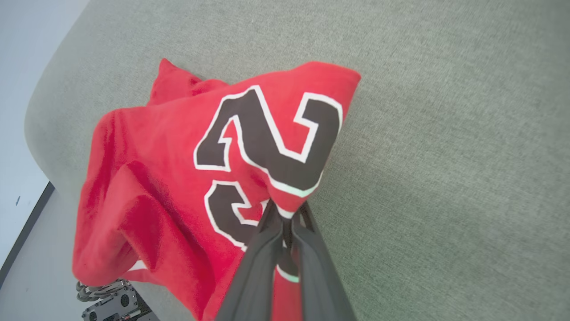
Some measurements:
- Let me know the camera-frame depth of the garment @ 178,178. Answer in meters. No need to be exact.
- About 0.15 meters
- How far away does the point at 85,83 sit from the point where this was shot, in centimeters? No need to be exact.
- About 29 centimeters
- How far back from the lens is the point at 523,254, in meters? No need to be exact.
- About 0.12 meters
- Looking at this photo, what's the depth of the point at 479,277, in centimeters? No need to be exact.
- About 12 centimeters
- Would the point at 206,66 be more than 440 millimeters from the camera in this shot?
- No
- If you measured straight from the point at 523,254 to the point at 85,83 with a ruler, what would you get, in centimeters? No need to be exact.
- About 48 centimeters
